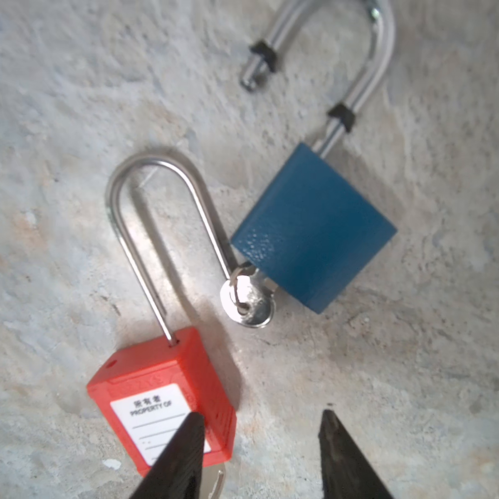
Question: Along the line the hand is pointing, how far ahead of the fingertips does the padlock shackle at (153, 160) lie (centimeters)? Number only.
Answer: 3.3

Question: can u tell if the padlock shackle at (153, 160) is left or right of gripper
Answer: left

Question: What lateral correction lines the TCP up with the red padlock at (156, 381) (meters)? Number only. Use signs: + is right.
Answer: -0.032

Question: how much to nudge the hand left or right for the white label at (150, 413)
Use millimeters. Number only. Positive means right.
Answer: -35

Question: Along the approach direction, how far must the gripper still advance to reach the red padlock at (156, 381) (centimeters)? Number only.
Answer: 0.7

